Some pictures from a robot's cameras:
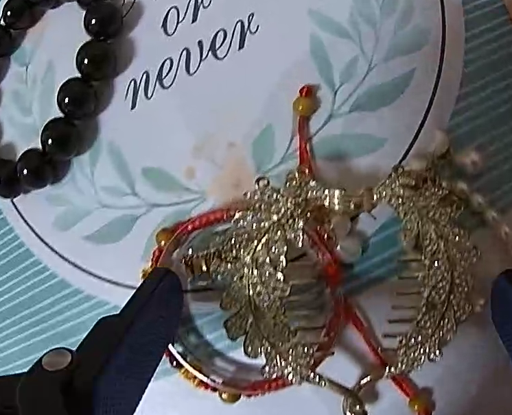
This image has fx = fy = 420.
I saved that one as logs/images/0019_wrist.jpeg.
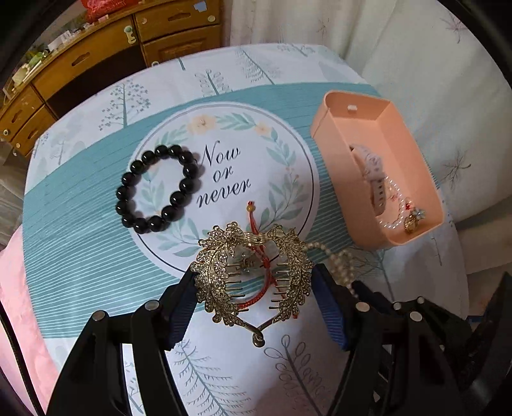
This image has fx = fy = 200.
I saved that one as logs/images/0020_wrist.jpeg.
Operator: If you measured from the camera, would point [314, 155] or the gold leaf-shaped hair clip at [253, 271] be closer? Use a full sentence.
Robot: For point [314, 155] versus the gold leaf-shaped hair clip at [253, 271], closer to the camera is the gold leaf-shaped hair clip at [253, 271].
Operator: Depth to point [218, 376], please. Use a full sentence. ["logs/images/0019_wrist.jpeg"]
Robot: In camera coordinates, point [218, 376] has a depth of 0.131 meters.
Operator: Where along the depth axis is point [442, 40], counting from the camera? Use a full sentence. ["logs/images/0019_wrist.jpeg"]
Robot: The camera is separated from point [442, 40] by 0.121 meters.
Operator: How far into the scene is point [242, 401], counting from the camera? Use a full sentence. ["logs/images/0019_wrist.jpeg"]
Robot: The estimated depth of point [242, 401] from the camera is 0.129 meters.
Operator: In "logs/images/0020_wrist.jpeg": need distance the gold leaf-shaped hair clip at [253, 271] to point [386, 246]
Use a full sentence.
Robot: The Euclidean distance from the gold leaf-shaped hair clip at [253, 271] to point [386, 246] measures 0.123 meters.
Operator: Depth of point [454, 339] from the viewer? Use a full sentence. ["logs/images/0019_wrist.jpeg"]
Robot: The image puts point [454, 339] at a depth of 0.116 meters.
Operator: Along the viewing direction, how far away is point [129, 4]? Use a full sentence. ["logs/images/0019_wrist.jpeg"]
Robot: The image puts point [129, 4] at a depth of 0.146 meters.
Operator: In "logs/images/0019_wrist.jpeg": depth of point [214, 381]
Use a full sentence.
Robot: The image puts point [214, 381] at a depth of 0.130 meters.
